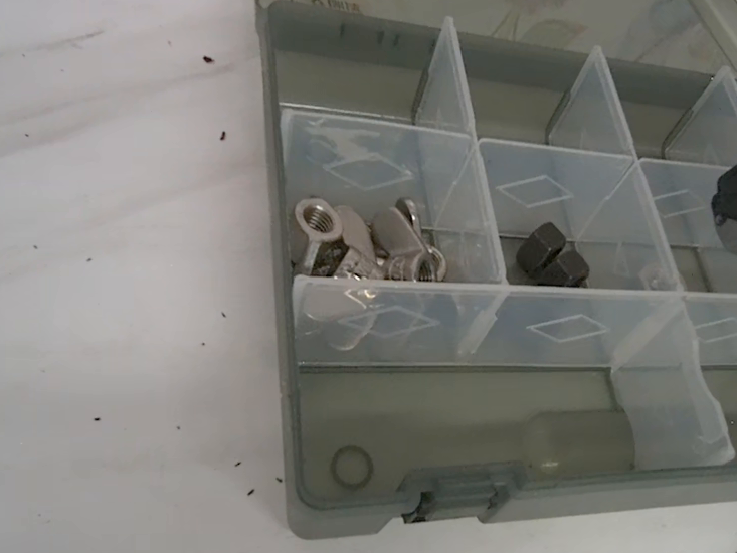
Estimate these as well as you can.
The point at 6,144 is 0.0 inches above the table.
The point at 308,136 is 2.0 inches above the table.
